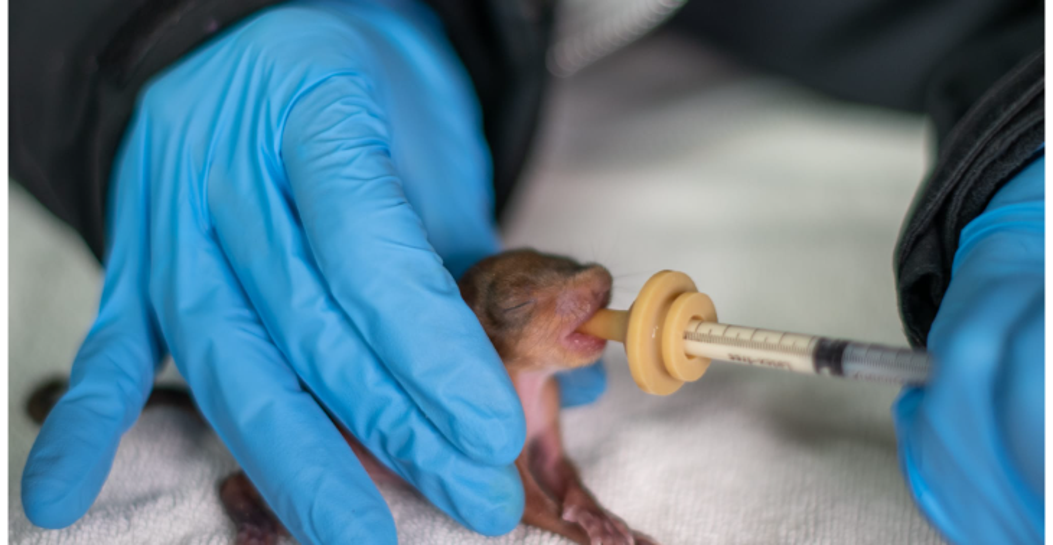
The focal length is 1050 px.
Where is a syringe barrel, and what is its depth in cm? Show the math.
Location: (805, 352)
Opposite edges: (684, 338), (929, 366)
Size in pixels = √((929 − 684)² + (366 − 338)²) = 247 px
True size ≈ 4.3 cm
Depth = focal length × true size ÷ size in pixels = 1050 × 4.3 ÷ 247 = 18.3 cm
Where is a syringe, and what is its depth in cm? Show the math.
Location: (697, 340)
Opposite edges: (584, 323), (928, 369)
Size in pixels = √((928 − 584)² + (369 − 323)²) = 347 px
True size ≈ 6.1 cm
Depth = focal length × true size ÷ size in pixels = 1050 × 6.1 ÷ 347 = 18.5 cm
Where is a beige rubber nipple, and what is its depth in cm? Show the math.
Location: (658, 332)
Opposite edges: (645, 391), (671, 271)
Size in pixels = √((671 − 645)² + (391 − 271)²) = 123 px
True size ≈ 2.2 cm
Depth = focal length × true size ÷ size in pixels = 1050 × 2.2 ÷ 123 = 18.8 cm
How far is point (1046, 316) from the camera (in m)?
0.155
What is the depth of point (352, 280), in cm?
20.1
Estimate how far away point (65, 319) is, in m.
0.278
